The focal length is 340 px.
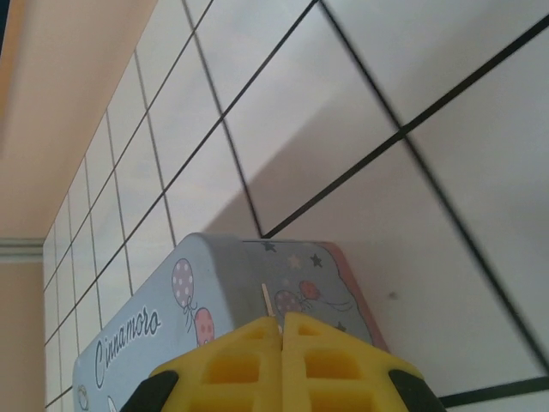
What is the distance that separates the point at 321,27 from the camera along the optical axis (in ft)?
0.603

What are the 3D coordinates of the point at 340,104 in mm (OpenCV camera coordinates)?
(34, -53, 170)

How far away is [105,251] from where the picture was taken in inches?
16.01

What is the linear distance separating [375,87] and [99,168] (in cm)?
40.5

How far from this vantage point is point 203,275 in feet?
0.365

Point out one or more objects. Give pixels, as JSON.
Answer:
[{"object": "key", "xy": [268, 301]}]

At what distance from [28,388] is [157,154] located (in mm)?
573

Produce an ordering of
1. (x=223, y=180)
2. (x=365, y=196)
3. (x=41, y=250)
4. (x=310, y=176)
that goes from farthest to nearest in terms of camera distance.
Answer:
(x=41, y=250) → (x=223, y=180) → (x=310, y=176) → (x=365, y=196)

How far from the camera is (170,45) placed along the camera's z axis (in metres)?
0.319

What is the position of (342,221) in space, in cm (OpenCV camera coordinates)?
(3.3, 0.5, 16.4)

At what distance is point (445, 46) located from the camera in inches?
5.31

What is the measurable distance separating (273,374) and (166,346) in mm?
74

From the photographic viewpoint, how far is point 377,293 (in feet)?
0.485

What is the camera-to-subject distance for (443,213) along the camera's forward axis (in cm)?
13.1

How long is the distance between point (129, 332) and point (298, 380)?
112 mm

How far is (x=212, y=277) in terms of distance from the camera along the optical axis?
0.354 ft

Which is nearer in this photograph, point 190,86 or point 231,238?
point 231,238

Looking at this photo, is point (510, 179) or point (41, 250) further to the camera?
point (41, 250)
